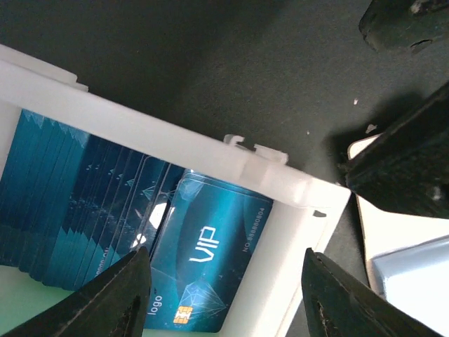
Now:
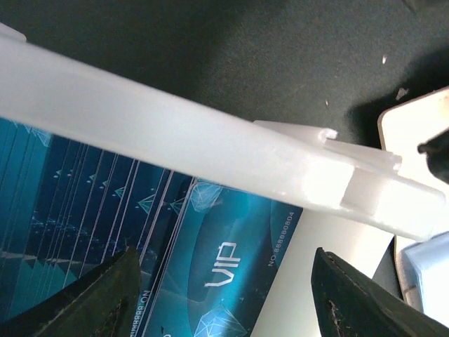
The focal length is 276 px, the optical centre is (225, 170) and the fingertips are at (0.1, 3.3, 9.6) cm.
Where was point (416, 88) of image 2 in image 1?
[383, 124]
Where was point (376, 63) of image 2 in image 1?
[349, 104]
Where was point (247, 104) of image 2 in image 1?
[244, 130]
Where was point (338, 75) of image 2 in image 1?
[317, 112]
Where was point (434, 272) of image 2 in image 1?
[398, 280]
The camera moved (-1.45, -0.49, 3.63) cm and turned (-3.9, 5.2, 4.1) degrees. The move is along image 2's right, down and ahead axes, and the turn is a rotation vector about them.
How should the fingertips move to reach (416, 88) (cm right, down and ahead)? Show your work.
In image 1: (383, 124)
Lens distortion: small
Corrected for the turn = (383, 124) rotated by (3.9, -5.2, -4.1) degrees = (349, 97)
Disparity in x = 349 − 416 = -67 px
Pixels from centre = 349 − 225 = 124 px
Depth = (focal length × move right − pixels from centre × move ahead) ÷ disparity = (276 × (-1.45) − 124 × 3.63) ÷ (-67) = (-400.2 − 450.12) ÷ (-67) = -850.32 ÷ (-67) = 12.7 cm
Right of the camera ≈ 8.9 cm
Down from the camera ≈ -3.9 cm
From the fingertips = (right, down, depth) − fingertips = (8.9, -3.9, 12.7) − (0.1, 3.3, 9.6) = (8.8, -7.2, 3.1) cm
Would the fingertips close on that exact spot? no
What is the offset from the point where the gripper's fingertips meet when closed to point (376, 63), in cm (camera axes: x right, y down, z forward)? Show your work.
In image 1: (349, 104)
Lens distortion: small
Corrected for the turn = (349, 104) rotated by (3.9, -5.2, -4.1) degrees = (317, 79)
Disparity in x = 317 − 376 = -59 px
Pixels from centre = 317 − 225 = 92 px
Depth = (focal length × move right − pixels from centre × move ahead) ÷ disparity = (276 × (-1.45) − 92 × 3.63) ÷ (-59) = (-400.2 − 333.96) ÷ (-59) = -734.16 ÷ (-59) = 12.4 cm
Right of the camera = (x − centre x) × depth ÷ focal length = (376 − 225) × 12.4 ÷ 276 = 6.8 cm
Down from the camera = (y − centre y) × depth ÷ focal length = (63 − 170) × 12.4 ÷ 276 = -4.8 cm
From the fingertips = (right, down, depth) − fingertips = (6.8, -4.8, 12.4) − (0.1, 3.3, 9.6) = (6.7, -8.1, 2.8) cm
Would the fingertips close on that exact spot? no
